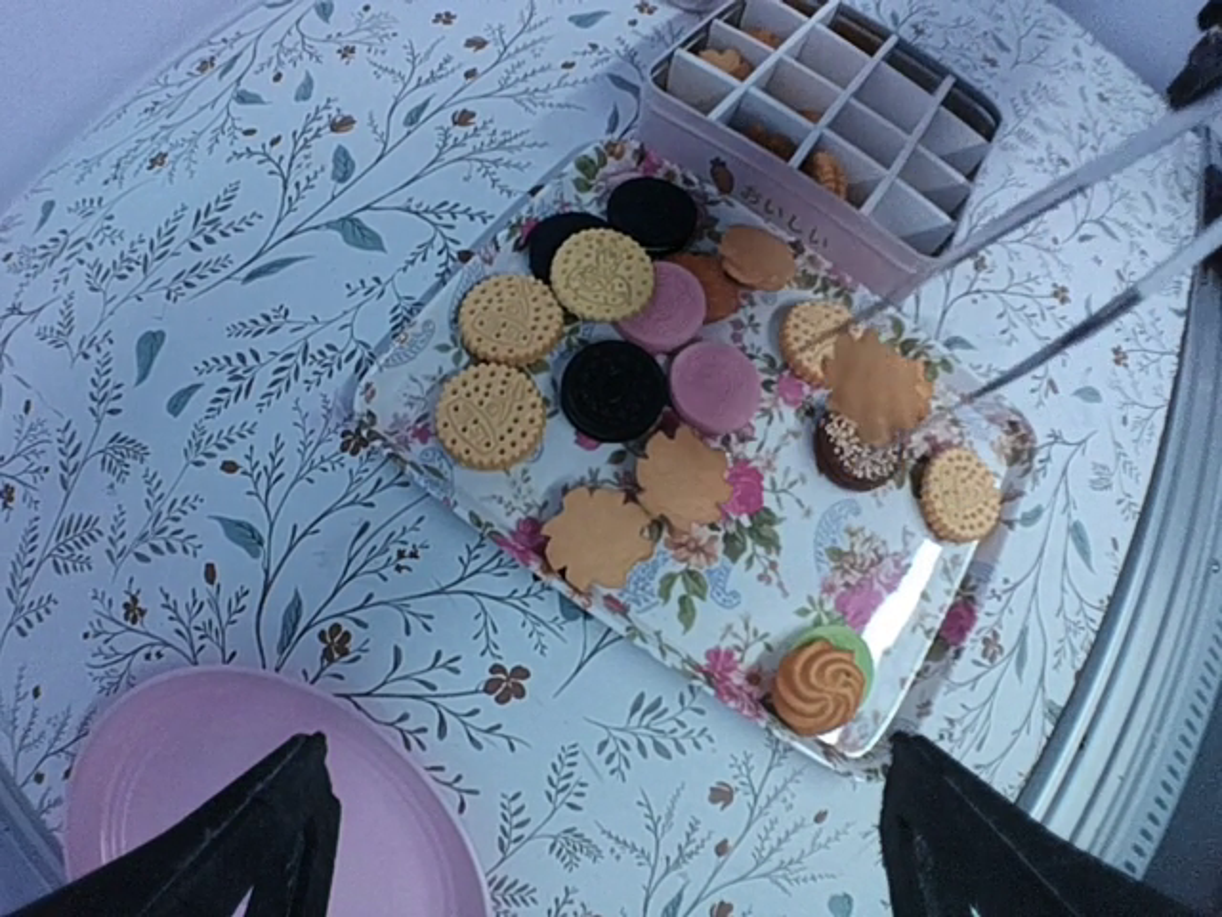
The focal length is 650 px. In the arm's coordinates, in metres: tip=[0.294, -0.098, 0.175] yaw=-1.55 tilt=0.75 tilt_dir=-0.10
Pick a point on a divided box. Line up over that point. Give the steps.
Divided box: at (823, 117)
Going straight down, the gripper lands at: (562, 696)
Gap right in the picture ≈ 0.131 m
Gap up in the picture ≈ 0.282 m
Picture right, in the arm's axes = (cos(yaw), sin(yaw)) = (cos(-1.55), sin(-1.55)) = (0.021, -1.000)
Picture up, in the arm's axes = (-sin(yaw), cos(yaw)) = (1.000, 0.021)
Move = gap right * picture right + gap up * picture up = 0.131 * (0.021, -1.000) + 0.282 * (1.000, 0.021) = (0.285, -0.125) m
Goal = tip + move = (0.294, -0.098) + (0.285, -0.125) = (0.579, -0.223) m
Distance to move = sqrt(0.285^2 + (-0.125)^2) = 0.311 m
Already lined up (within 0.02 m)? 0.311 >= 0.02, so no
